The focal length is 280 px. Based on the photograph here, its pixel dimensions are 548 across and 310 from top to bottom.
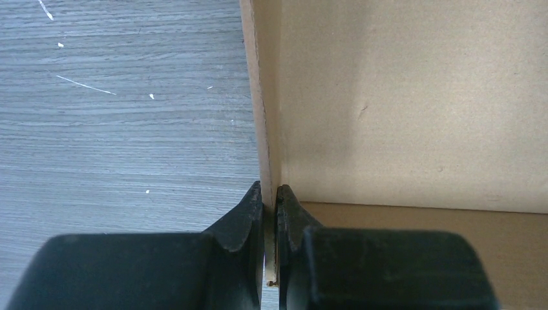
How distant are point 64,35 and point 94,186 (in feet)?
0.345

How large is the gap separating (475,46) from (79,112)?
22.0 cm

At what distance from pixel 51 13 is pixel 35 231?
0.633 ft

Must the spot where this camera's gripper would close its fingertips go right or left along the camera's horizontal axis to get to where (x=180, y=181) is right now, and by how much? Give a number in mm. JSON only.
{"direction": "left", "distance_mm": 61}

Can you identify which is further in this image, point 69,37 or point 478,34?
point 69,37

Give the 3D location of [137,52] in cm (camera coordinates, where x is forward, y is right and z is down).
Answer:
(15.1, -7.4, -5.7)

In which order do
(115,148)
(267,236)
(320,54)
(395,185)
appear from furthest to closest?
(115,148) > (395,185) > (320,54) > (267,236)

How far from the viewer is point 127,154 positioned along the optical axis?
0.185 m

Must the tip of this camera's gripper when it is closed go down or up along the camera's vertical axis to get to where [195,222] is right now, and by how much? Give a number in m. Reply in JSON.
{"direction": "down", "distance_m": 0.031}

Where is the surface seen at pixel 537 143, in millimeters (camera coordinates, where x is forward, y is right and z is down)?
(141, 134, -7)

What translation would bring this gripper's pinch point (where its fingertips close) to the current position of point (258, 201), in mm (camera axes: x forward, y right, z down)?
(-35, -4, 0)

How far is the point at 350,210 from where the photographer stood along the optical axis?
0.169 meters

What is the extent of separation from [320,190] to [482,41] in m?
0.107

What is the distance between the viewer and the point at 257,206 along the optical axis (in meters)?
0.108

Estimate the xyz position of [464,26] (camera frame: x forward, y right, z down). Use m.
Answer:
(0.121, 0.083, -0.057)

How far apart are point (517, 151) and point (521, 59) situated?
0.158ft

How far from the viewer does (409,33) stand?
12.5 centimetres

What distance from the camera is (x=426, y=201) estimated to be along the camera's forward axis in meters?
0.165

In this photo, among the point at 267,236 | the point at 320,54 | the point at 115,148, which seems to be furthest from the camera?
the point at 115,148

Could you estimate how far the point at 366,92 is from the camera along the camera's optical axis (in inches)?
5.52

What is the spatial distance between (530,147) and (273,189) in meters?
0.135

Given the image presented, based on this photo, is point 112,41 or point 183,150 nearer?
point 112,41

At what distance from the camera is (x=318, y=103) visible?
14.6 cm

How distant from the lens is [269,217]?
11.3 cm

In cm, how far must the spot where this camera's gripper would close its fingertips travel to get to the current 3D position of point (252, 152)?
3.2

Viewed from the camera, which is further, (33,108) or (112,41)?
(33,108)

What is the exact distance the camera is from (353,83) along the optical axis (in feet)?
0.456
